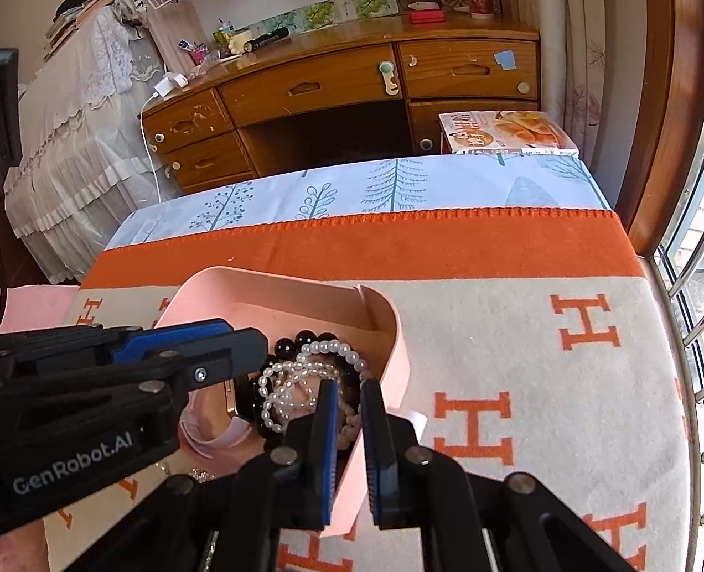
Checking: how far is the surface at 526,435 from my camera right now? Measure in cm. 16 cm.
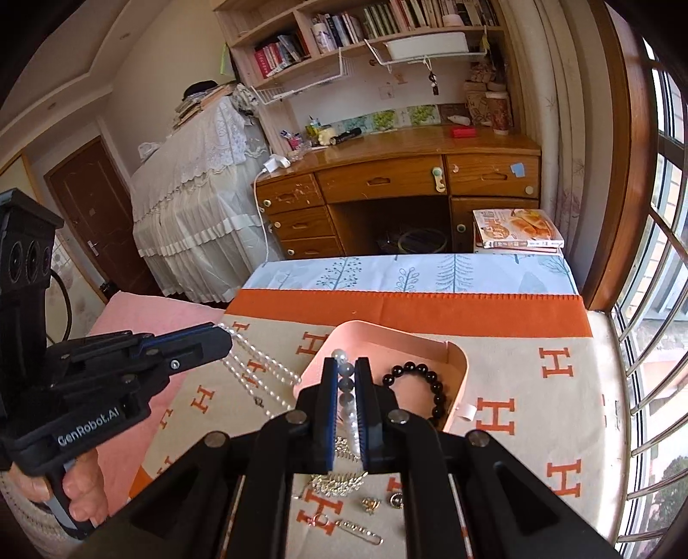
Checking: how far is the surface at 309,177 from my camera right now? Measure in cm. 96 cm.
